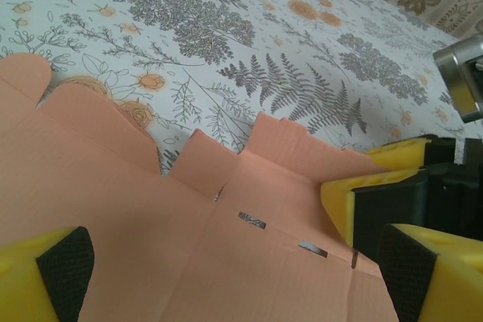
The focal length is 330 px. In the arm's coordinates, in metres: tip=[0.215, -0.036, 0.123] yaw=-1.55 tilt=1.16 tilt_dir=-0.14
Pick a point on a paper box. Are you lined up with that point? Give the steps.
Paper box: pixel (181, 255)
Spot straight below the gripper: (165, 307)
Gap right in the image ~ 0.007 m
Gap up in the image ~ 0.029 m
Image right, in the arm's axes = (cos(yaw), sin(yaw)) = (cos(-1.55), sin(-1.55)) = (0.021, -1.000)
Image up, in the arm's axes = (-sin(yaw), cos(yaw)) = (1.000, 0.021)
Move = gap right * image right + gap up * image up = 0.007 * (0.021, -1.000) + 0.029 * (1.000, 0.021) = (0.029, -0.006) m
New position = tip + move = (0.215, -0.036) + (0.029, -0.006) = (0.244, -0.042) m
Distance to move = sqrt(0.029**2 + (-0.006)**2) = 0.030 m
Lined up (within 0.02 m)? 0.030 >= 0.02, so no
